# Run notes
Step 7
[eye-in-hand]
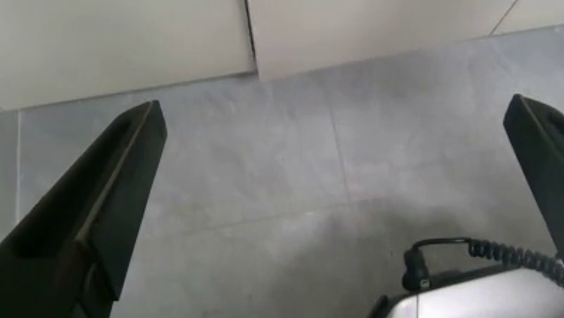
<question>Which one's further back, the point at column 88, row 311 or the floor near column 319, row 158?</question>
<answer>floor near column 319, row 158</answer>
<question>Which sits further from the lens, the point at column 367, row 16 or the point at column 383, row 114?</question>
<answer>point at column 383, row 114</answer>
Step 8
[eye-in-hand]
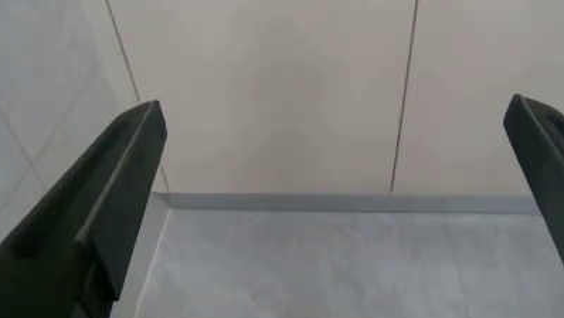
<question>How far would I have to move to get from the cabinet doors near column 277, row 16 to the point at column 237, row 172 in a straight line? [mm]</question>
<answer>282</answer>
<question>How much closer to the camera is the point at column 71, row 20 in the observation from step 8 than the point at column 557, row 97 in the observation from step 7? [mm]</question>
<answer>285</answer>
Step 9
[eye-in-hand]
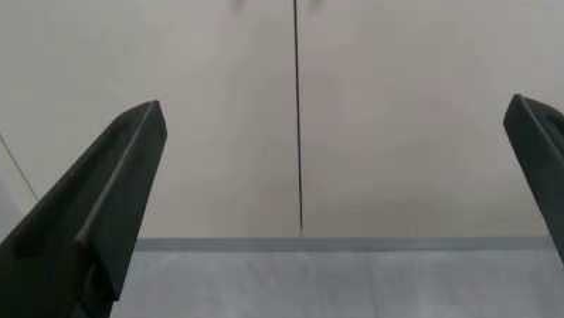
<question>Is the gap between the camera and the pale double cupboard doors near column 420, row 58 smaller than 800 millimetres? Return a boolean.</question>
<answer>True</answer>
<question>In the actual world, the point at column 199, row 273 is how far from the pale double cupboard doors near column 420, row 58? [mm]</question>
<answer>511</answer>
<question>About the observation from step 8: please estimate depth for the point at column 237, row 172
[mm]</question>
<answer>751</answer>
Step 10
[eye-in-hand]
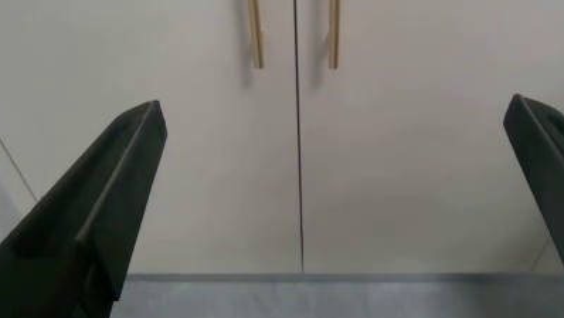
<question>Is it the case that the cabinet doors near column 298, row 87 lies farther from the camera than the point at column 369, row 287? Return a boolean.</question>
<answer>False</answer>
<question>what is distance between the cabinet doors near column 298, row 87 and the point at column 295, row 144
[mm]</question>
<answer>86</answer>
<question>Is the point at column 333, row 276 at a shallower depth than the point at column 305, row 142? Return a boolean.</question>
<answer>False</answer>
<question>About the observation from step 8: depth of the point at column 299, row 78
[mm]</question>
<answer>622</answer>
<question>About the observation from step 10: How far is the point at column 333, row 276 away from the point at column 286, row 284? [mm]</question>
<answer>89</answer>
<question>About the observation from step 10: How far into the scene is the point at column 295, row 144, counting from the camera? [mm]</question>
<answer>572</answer>
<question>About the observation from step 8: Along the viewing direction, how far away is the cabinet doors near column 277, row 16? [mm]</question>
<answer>560</answer>
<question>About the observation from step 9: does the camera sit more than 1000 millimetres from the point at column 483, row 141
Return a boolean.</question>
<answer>False</answer>
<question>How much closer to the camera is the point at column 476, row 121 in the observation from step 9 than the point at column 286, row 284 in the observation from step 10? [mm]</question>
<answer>324</answer>
